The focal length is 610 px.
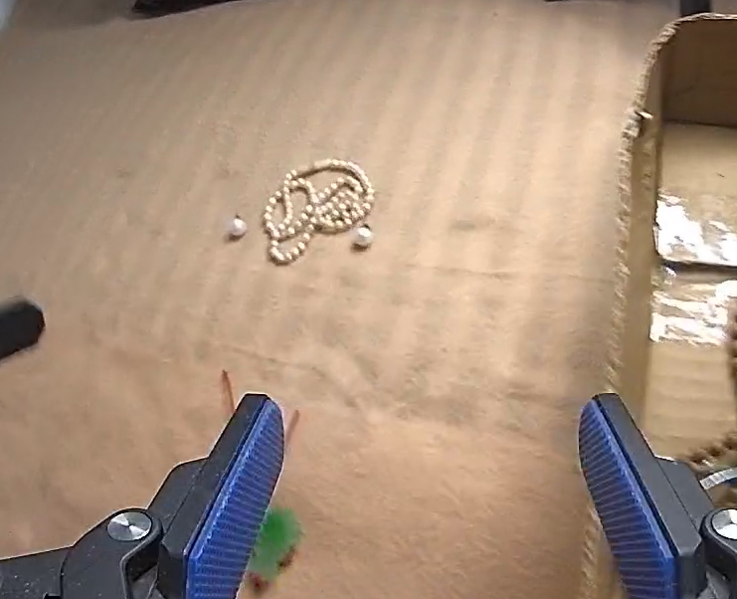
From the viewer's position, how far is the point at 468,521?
0.214 metres

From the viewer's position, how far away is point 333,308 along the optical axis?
0.896 ft

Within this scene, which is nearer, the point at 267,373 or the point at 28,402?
the point at 267,373

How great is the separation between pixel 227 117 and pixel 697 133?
0.871 feet

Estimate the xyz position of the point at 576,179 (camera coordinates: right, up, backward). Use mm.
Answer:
(95, 54, -264)

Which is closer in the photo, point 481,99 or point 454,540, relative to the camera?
point 454,540

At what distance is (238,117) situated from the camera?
35.3cm

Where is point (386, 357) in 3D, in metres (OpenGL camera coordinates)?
(0.007, -0.024, -0.255)

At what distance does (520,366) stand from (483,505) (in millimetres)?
57

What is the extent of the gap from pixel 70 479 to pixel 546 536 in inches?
8.91

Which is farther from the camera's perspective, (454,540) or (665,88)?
(665,88)

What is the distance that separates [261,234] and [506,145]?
130mm

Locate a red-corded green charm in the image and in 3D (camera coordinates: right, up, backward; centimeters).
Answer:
[276, 541], at (-3.8, -9.7, -23.1)

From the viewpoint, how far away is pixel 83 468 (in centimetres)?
27.6

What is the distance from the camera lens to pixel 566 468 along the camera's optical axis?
21.1 cm

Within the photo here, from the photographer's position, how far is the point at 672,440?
0.198m

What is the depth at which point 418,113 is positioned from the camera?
1.020 ft

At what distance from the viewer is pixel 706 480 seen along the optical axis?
0.588 feet

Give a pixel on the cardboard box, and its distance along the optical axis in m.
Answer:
(629, 302), 0.174 m
